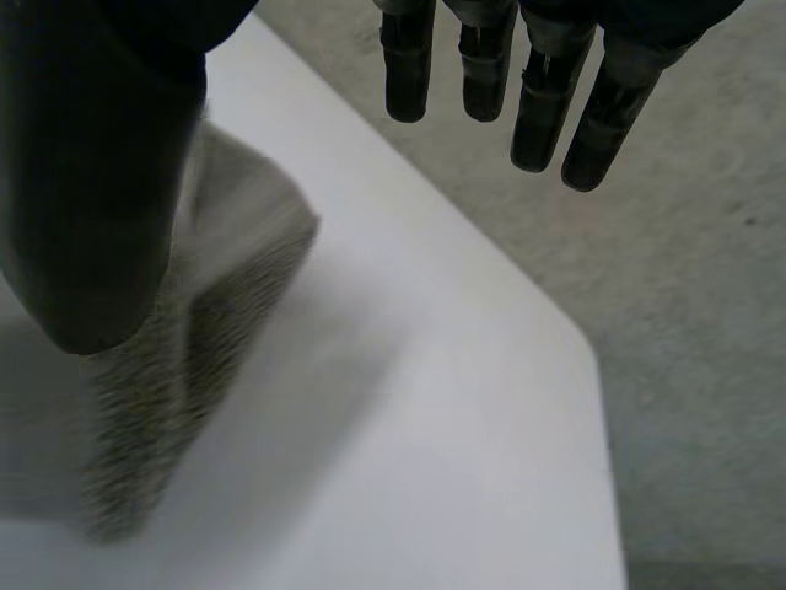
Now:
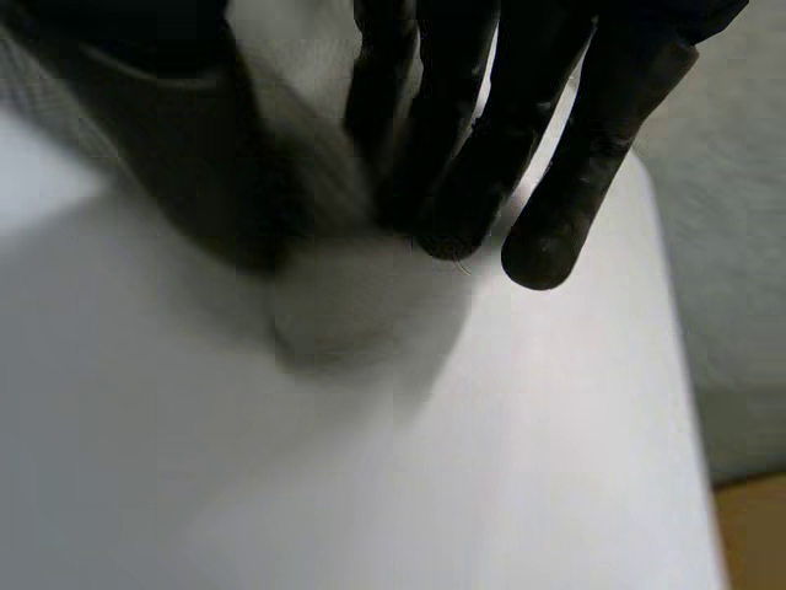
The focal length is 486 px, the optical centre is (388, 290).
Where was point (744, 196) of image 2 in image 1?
[691, 375]
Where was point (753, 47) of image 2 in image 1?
[683, 244]
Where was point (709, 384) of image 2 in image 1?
[676, 559]
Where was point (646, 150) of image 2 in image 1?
[592, 327]
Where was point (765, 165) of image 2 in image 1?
[707, 348]
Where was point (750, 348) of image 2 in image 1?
[715, 524]
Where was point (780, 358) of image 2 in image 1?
[746, 536]
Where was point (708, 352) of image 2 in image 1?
[671, 525]
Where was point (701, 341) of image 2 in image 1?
[664, 514]
